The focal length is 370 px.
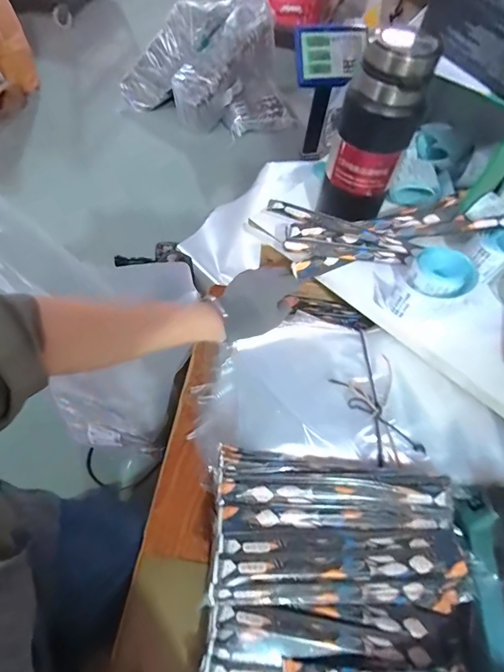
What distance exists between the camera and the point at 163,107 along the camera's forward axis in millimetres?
1691

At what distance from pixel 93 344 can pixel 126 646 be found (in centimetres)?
30.8

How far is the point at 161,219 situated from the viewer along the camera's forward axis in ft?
5.831

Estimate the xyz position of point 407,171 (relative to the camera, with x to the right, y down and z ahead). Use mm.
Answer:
(219, -231, 520)

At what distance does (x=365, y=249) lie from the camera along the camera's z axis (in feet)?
1.486

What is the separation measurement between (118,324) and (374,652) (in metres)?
0.385

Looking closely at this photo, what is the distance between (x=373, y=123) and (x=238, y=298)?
238 mm

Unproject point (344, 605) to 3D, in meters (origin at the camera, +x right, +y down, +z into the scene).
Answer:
(0.088, 0.256, 0.351)

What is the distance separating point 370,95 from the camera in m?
0.366

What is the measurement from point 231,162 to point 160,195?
36.8 cm

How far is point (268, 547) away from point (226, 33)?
1778mm

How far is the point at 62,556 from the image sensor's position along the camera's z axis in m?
0.426

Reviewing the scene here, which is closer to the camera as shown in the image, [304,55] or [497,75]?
[497,75]

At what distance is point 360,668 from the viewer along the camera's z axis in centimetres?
32.6

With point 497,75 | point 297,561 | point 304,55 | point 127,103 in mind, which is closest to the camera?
point 297,561

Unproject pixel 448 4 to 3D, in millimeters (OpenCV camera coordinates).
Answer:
(216, -364, 407)

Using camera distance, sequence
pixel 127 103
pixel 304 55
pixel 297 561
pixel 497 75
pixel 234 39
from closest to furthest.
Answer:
pixel 297 561 < pixel 497 75 < pixel 304 55 < pixel 234 39 < pixel 127 103

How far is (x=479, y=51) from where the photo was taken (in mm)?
392

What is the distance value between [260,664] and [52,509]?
0.293m

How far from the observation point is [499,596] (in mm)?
349

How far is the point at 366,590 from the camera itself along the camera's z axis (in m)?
0.347

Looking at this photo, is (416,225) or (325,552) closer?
(325,552)

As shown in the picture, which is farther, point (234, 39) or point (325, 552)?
point (234, 39)
